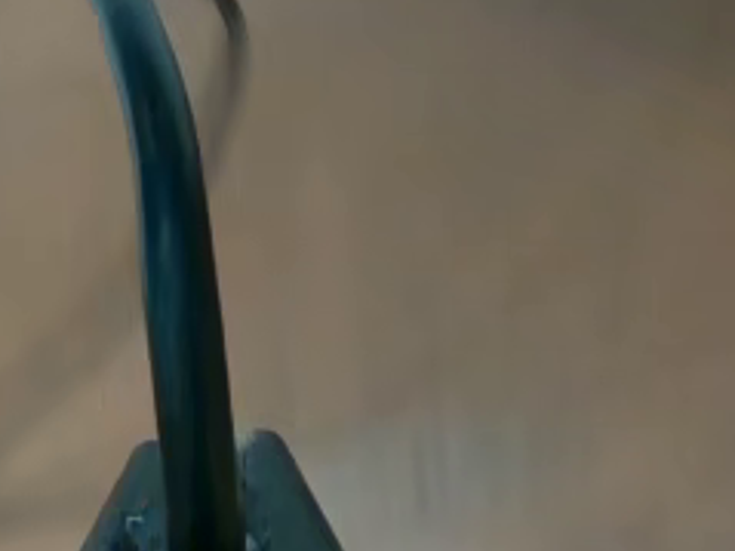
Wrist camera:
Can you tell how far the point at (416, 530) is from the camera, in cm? Approx. 33.9 cm
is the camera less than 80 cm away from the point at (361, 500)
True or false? True
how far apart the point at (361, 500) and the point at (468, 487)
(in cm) Approx. 3.5 cm
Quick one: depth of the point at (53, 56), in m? Approx. 0.399 m
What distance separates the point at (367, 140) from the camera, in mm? Approx. 366 mm
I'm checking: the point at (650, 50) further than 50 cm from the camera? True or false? False
